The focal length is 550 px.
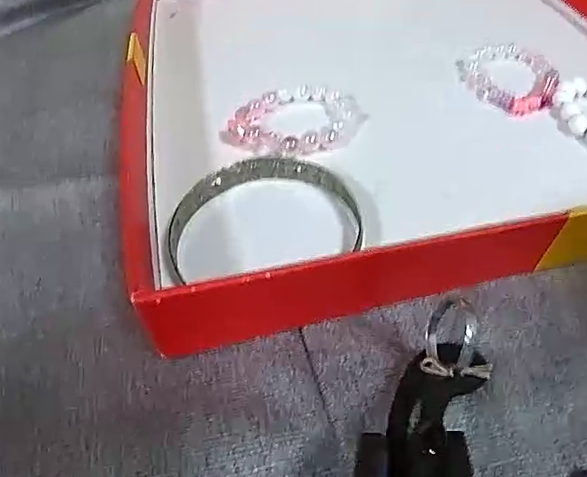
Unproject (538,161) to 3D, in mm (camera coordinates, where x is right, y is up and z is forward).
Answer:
(95, 32, 198)

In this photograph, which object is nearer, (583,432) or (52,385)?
(583,432)

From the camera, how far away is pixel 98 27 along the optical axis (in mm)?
323

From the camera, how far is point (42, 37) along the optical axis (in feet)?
1.084

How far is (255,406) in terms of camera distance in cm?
14.1

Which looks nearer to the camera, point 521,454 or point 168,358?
point 521,454

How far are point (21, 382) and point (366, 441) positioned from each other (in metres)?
0.108

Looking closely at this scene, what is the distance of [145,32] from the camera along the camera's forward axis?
260 millimetres

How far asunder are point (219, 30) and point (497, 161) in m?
0.168

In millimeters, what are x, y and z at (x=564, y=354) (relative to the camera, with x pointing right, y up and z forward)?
(80, -33, 144)

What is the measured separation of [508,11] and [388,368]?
0.258 m

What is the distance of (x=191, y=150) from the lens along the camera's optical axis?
8.33 inches

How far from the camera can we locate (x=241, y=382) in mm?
146

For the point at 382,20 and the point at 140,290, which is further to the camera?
the point at 382,20

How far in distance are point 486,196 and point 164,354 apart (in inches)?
4.81

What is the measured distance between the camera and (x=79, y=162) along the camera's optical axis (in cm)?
22.1

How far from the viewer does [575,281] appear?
0.162 metres

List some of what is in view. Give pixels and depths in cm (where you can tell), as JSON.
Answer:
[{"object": "clear-and-pink bracelet", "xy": [505, 76]}, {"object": "shallow red box", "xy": [447, 280], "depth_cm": 15.6}, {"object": "pale pink bead bracelet", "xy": [294, 117]}, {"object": "small clear ring", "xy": [455, 325]}, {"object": "silver bangle", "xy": [266, 215]}]
